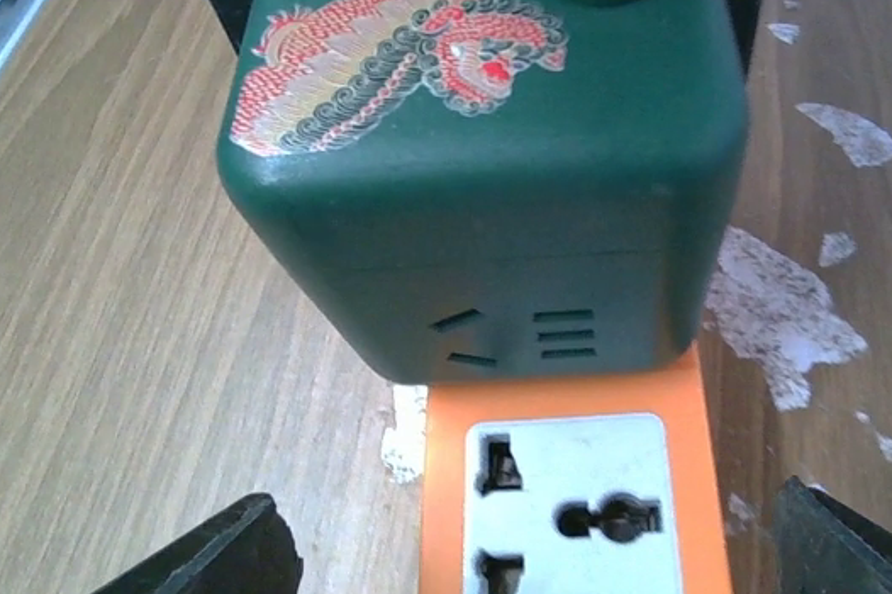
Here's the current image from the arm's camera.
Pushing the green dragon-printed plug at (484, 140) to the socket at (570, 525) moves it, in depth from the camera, farther
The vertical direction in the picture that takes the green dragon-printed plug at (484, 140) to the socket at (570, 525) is down.
